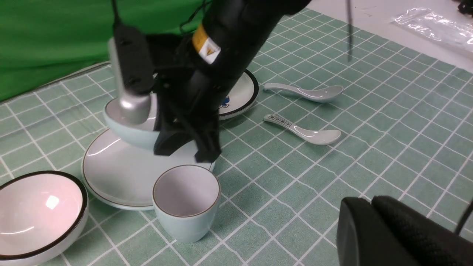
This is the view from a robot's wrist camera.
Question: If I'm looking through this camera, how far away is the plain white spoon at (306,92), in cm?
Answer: The camera sees the plain white spoon at (306,92) at a depth of 62.0cm.

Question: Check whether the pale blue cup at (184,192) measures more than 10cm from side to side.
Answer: No.

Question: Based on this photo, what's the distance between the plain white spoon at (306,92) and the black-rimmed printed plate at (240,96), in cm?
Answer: The plain white spoon at (306,92) and the black-rimmed printed plate at (240,96) are 12.6cm apart.

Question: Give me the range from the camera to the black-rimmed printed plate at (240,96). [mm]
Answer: The z-distance from the camera to the black-rimmed printed plate at (240,96) is 602mm.

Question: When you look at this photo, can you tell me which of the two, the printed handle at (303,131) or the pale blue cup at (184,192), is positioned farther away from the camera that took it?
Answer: Of the printed handle at (303,131) and the pale blue cup at (184,192), the one with the larger depth is the printed handle.

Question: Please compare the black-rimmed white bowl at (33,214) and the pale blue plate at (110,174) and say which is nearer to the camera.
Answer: Of the black-rimmed white bowl at (33,214) and the pale blue plate at (110,174), the one in front from the camera's view is the black-rimmed white bowl.

